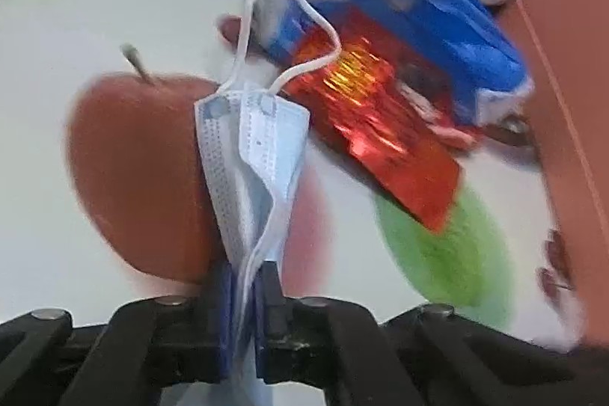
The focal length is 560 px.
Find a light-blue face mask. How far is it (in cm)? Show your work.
Location: (250, 131)
Opposite edges: (200, 151), (298, 179)
Size in the image = √((298 − 200)² + (179 − 151)²) = 102 px
Actual size ≈ 3.4 cm
Depth = focal length × actual size ÷ size in the image = 560 × 3.4 ÷ 102 = 18.7 cm
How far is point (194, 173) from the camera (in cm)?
19.3
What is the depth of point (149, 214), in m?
0.176
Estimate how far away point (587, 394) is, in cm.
6.2
